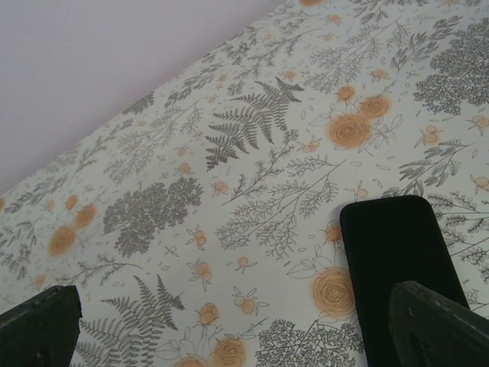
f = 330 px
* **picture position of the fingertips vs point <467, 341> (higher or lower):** Higher.
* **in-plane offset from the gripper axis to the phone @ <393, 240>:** 13 centimetres to the right / 9 centimetres down.
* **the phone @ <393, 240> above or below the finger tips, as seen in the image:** Above.
